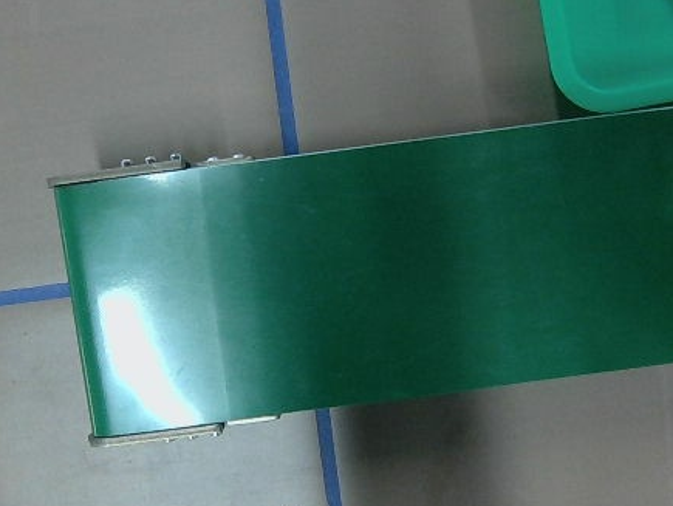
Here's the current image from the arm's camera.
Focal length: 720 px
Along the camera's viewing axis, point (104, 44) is 19 in out.
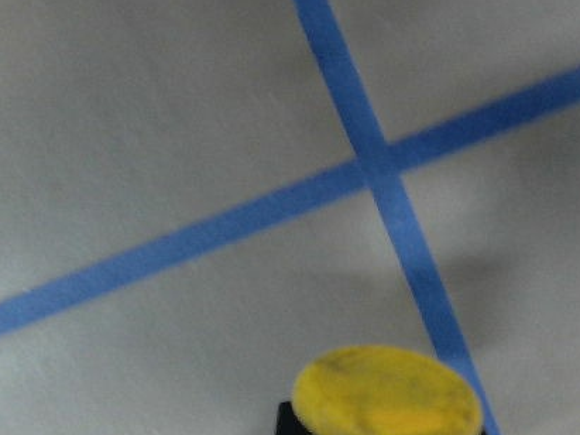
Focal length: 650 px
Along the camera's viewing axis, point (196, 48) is 8 in out.
